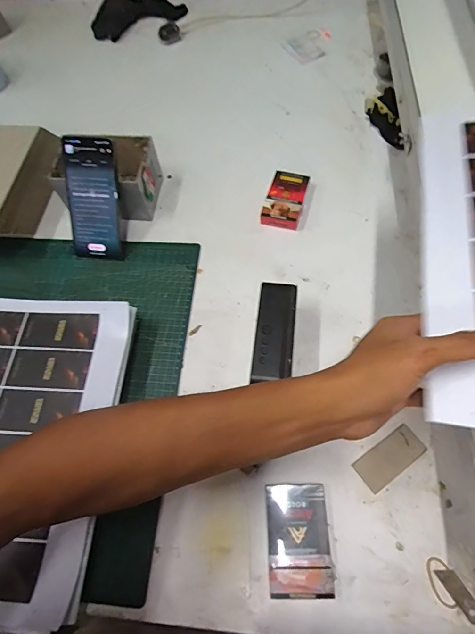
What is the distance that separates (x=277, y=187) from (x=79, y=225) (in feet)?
0.99

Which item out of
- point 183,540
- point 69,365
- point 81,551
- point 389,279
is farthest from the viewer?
point 389,279

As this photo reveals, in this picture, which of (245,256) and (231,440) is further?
(245,256)

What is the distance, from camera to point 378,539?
38.1 centimetres

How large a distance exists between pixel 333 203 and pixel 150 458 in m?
0.48

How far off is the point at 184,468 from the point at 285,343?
19.0 cm

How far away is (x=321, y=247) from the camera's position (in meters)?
0.55

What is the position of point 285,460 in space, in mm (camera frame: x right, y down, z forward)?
(53, 159, 409)

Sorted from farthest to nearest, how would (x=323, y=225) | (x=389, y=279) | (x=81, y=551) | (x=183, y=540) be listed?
(x=323, y=225) → (x=389, y=279) → (x=183, y=540) → (x=81, y=551)

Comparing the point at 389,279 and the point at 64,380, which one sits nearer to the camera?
the point at 64,380

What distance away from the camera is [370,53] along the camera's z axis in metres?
0.75

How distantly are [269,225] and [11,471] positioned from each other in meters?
0.45

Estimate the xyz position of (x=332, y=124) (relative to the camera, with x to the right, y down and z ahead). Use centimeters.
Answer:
(17.3, -34.9, 66.8)

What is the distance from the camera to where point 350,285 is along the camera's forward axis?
51.9 cm

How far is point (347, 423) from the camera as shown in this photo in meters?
0.26

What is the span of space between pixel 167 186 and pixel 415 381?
1.698 ft

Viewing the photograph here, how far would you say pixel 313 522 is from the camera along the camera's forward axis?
1.232ft

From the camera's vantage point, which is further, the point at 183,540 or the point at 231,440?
the point at 183,540

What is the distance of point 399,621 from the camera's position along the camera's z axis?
1.144 ft

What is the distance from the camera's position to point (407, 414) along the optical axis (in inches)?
17.06

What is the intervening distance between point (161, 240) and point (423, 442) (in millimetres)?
446

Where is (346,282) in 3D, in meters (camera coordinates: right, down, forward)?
(0.154, -0.048, 0.522)

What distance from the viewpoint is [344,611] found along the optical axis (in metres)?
0.36
